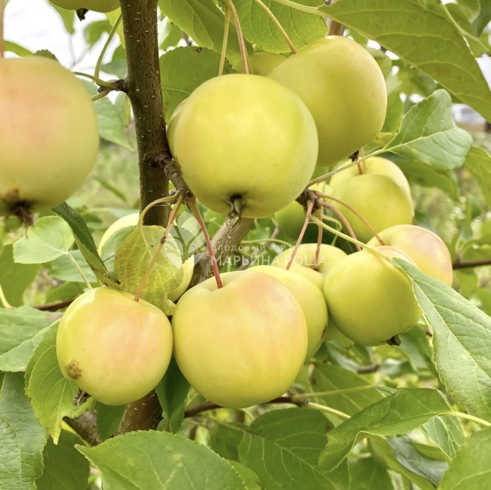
Find out if the apple stem at pixel (158, 248) is farther than 60 cm from the camera
No.
Find out if the green leaf at pixel (384, 421) is farther than 10 cm from the camera
Yes.
Find out if the small crab apple at pixel (244, 144) is farther than 30 cm from the camera
No.
